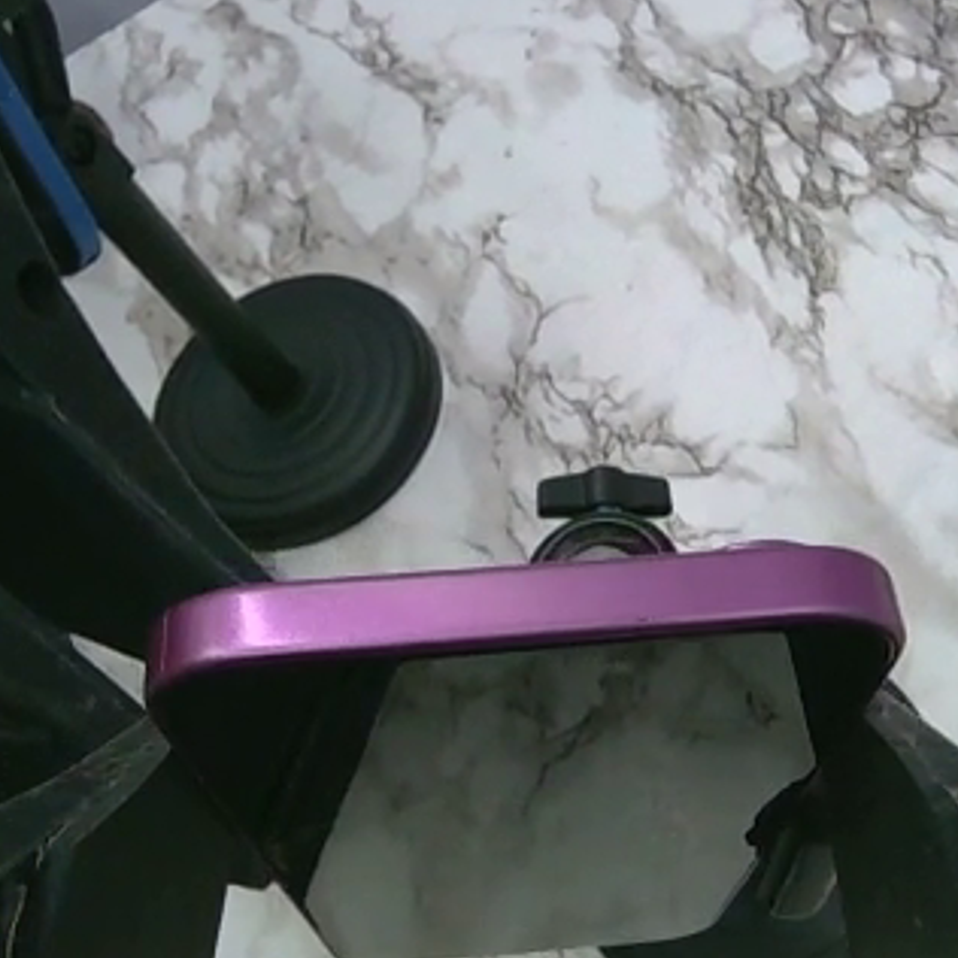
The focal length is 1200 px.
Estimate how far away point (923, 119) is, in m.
0.436
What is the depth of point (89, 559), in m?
0.184
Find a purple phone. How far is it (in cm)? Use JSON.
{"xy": [501, 759], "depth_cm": 13.1}
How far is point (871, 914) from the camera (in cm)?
12.2
